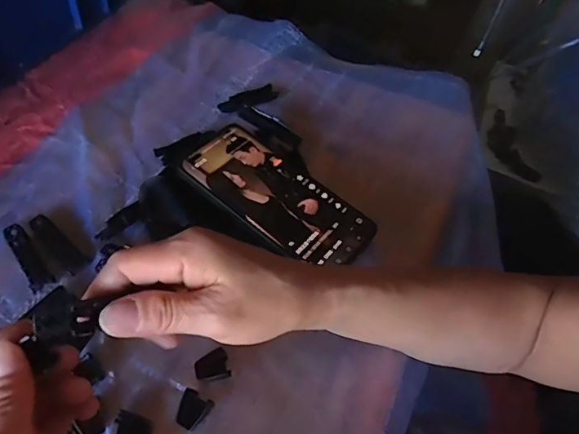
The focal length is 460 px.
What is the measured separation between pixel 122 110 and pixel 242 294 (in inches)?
12.51

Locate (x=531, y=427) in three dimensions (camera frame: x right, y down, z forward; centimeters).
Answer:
(20.5, 18.1, 39.5)

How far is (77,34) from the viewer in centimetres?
53.1

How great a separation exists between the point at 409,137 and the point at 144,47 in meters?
0.316

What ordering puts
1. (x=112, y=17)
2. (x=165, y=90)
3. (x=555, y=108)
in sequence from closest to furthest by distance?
(x=165, y=90)
(x=112, y=17)
(x=555, y=108)

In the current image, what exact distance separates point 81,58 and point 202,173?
248 millimetres

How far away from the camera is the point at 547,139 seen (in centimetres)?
83.9

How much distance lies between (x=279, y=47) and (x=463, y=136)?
235mm

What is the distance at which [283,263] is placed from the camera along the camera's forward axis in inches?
9.71

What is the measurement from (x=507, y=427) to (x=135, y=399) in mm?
313

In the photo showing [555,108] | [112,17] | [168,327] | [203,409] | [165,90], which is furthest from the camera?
[555,108]

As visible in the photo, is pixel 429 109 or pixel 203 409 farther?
pixel 429 109

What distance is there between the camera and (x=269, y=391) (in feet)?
0.991

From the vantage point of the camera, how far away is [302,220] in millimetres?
373

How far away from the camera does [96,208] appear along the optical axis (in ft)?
1.232

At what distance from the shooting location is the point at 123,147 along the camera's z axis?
428 millimetres

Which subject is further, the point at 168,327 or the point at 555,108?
the point at 555,108

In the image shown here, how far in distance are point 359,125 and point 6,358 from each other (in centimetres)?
39.2

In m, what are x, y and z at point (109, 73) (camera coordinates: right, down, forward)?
(-0.196, -0.156, 0.491)

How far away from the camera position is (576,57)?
2.456 ft

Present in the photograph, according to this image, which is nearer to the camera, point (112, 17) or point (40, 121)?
point (40, 121)

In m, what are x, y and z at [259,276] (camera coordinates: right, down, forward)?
(-0.016, 0.031, 0.228)

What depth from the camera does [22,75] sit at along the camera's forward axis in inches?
18.76
